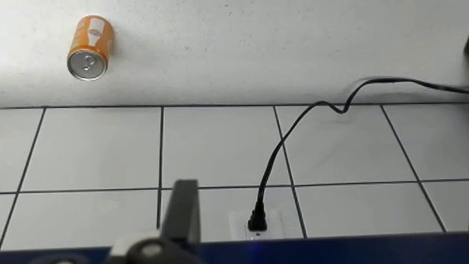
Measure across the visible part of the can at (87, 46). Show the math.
Physical span: about 5.3 cm
Endpoints: (72, 43), (110, 52)
Apparent span = sqrt((110 - 72)^2 + (52 - 43)^2) = 39 px
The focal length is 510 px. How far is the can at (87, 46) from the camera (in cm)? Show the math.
Distance = focal length * physical span / apparent span = 510 * 5.3 / 39 = 69.3 cm
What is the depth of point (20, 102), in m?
0.88
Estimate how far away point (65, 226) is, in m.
0.69
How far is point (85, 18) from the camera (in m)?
0.79
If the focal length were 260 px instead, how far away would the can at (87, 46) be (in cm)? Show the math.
Distance = focal length * physical span / apparent span = 260 * 5.3 / 39 = 35.3 cm
